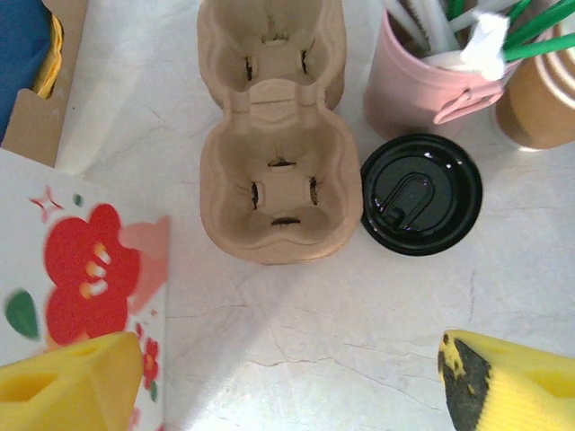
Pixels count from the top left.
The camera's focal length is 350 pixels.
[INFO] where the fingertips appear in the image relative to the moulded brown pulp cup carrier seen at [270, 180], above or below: Below.
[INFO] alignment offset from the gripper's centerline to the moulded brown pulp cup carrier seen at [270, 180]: Left by 0.01 metres, down by 0.02 metres.
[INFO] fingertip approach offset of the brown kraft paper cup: 0.17 metres.
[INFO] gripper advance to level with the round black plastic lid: 0.18 metres.
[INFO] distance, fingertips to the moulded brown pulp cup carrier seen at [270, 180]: 0.19 metres.
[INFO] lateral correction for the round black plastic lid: Right.
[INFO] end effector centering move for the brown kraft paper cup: Right by 0.16 metres, up by 0.04 metres.
